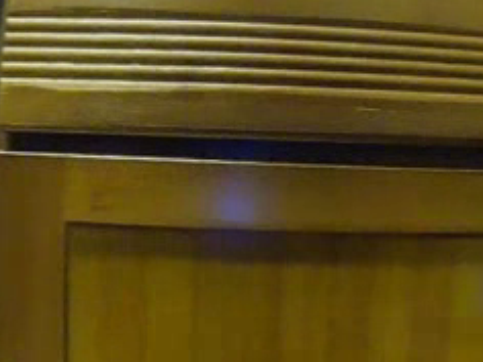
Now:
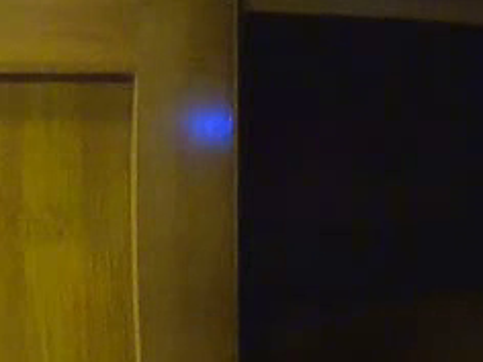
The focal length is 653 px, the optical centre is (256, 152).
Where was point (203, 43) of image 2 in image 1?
out of view
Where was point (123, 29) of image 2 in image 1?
out of view
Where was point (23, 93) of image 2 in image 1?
[458, 248]
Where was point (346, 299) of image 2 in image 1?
out of view
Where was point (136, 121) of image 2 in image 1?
out of view
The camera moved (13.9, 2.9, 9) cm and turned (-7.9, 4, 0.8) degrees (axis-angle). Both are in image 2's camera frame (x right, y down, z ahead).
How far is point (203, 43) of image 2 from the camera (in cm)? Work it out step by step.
Same point in image 1: out of view, so can't triangulate
Depth ≈ 19.7 cm
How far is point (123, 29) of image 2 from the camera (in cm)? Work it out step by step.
Same point in image 1: out of view, so can't triangulate
Depth ≈ 19.2 cm
